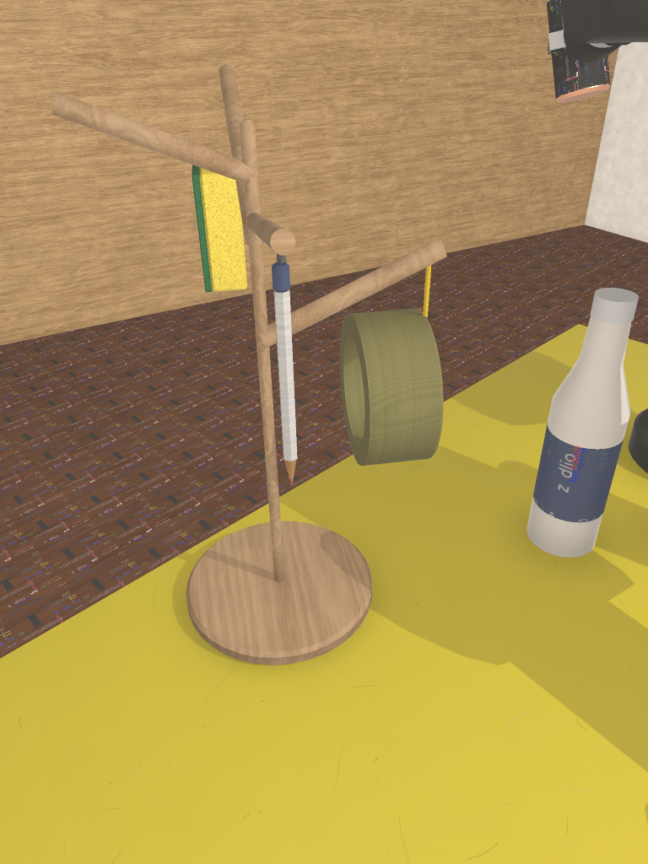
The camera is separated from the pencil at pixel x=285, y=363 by 27.6cm.
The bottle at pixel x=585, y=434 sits 51.1cm from the camera.
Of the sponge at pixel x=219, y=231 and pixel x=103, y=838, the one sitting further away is the sponge at pixel x=219, y=231.
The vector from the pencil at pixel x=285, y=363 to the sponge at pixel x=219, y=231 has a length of 32.2cm.
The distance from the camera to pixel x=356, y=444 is 47.2cm.
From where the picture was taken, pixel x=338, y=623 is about 50.1cm away.
